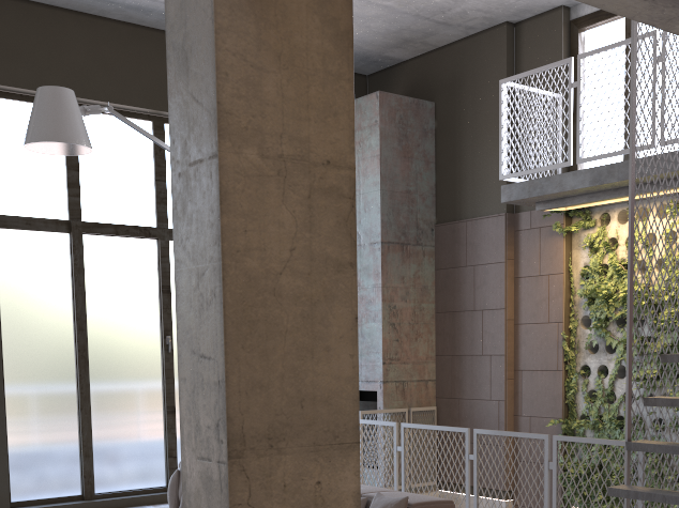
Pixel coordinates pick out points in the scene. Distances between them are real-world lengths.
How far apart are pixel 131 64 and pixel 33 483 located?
14.8 feet

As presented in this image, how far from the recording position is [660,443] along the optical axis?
5.97 meters

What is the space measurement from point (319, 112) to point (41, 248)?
7457 mm

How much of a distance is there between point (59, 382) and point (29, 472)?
3.24 feet

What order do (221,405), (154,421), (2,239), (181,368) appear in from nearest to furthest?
1. (221,405)
2. (181,368)
3. (2,239)
4. (154,421)

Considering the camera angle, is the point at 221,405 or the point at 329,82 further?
the point at 329,82

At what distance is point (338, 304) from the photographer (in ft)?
10.7

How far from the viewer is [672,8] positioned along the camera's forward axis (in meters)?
4.67

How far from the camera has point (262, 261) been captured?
3109 mm

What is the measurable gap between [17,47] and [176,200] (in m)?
7.43

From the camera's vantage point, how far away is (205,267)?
10.2 ft

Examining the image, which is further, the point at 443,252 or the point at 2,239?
the point at 443,252

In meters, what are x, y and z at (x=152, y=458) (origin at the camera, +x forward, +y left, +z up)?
(10.52, 2.12, -2.28)

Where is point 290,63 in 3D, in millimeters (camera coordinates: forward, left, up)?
(3245, 152, 598)

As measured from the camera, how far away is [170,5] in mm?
3345

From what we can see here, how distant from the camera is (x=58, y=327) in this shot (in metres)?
10.1

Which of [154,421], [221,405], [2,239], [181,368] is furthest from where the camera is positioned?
[154,421]

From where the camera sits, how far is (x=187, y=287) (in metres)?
3.21

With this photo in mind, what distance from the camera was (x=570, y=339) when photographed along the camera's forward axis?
974 cm

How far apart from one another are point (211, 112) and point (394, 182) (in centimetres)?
796

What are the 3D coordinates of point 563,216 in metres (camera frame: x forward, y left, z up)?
(9.81, -2.30, 0.39)

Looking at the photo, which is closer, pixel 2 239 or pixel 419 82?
pixel 2 239

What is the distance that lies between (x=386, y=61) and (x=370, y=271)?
2.67 meters
